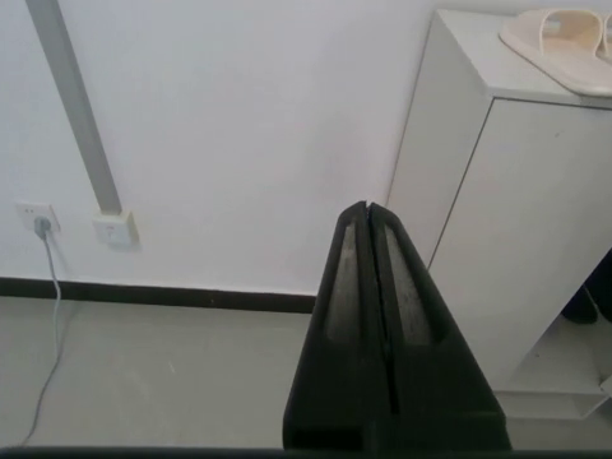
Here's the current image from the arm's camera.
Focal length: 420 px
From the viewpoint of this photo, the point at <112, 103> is 31.7 inches away.
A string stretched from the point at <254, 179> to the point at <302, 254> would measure 9.8 inches.
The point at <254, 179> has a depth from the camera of 35.7 inches.
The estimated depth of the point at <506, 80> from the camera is 18.0 inches.
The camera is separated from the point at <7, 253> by 41.7 inches.
